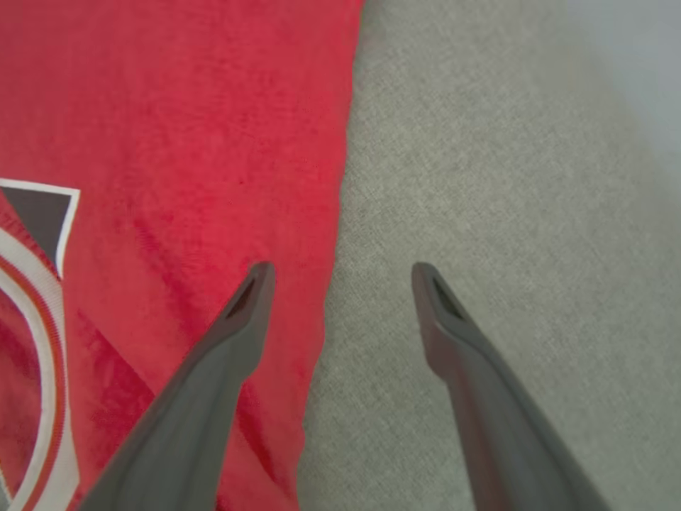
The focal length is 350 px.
Please determine whether the point at (14, 373) is closer to the camera than the point at (491, 322). Answer yes or no.
Answer:
Yes
Depth of the point at (648, 452) from the viewer (mm)? Number only.
Answer:
195
Quick one: depth of the point at (137, 112) (mm)? Number only.
Answer:
129
The point at (670, 365) further away than the point at (361, 64)? Answer yes or no.
Answer:
Yes
Distance of the point at (128, 194) from the lens (mm)? Number only.
Answer:
127
